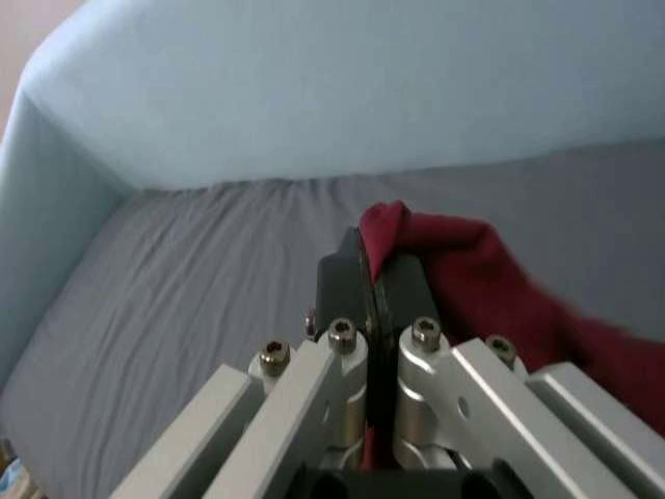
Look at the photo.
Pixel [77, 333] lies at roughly 78 centimetres from the camera.
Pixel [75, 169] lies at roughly 104 centimetres from the camera.
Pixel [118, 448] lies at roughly 54 centimetres from the camera.
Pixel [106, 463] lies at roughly 54 centimetres from the camera.
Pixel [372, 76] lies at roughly 48 centimetres from the camera.
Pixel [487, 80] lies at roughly 42 centimetres from the camera.
